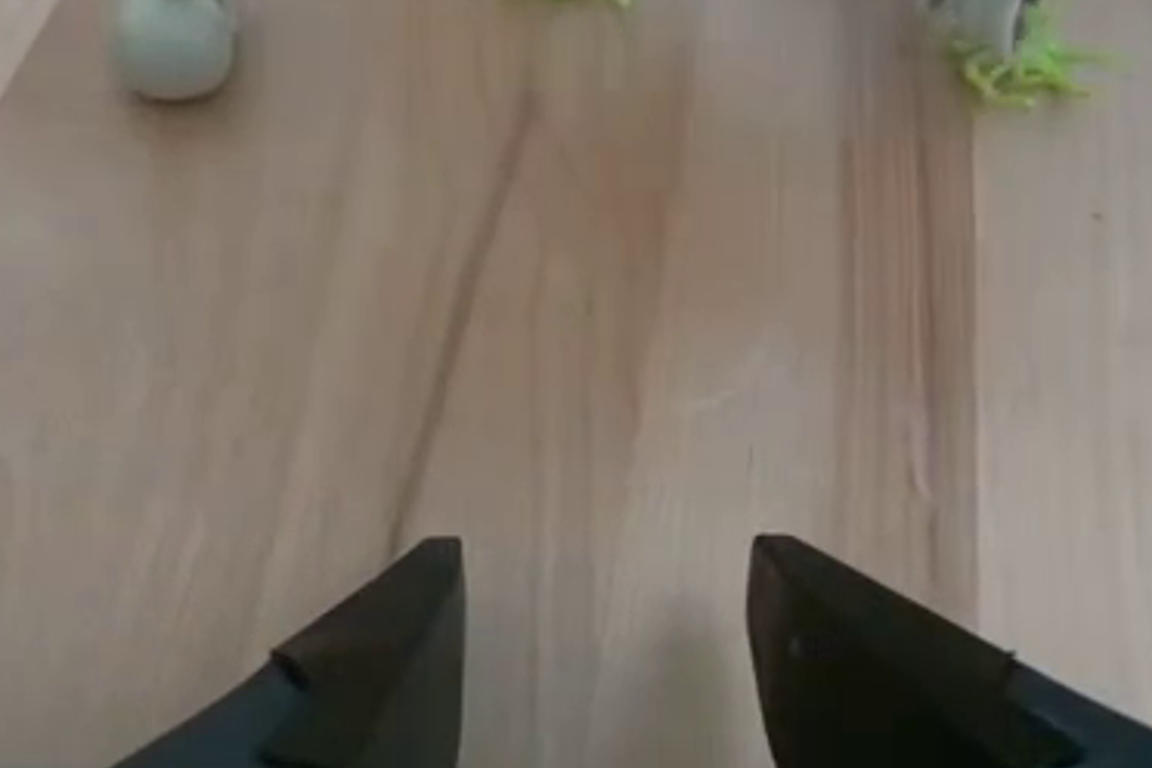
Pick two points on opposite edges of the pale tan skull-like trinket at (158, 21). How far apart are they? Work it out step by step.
Physical size ≈ 1.6 cm
Edge pixels: (113, 21), (236, 21)
Apparent size = 236 − 113 = 123 px
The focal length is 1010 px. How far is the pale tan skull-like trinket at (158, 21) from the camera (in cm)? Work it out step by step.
Depth = focal length × physical size ÷ apparent size = 1010 × 1.6 ÷ 123 = 13.1 cm
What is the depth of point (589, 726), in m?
0.117
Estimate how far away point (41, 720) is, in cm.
10.7
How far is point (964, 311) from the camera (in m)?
0.149
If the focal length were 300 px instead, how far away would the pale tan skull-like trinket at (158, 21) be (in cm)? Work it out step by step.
Depth = focal length × physical size ÷ apparent size = 300 × 1.6 ÷ 123 = 3.9 cm
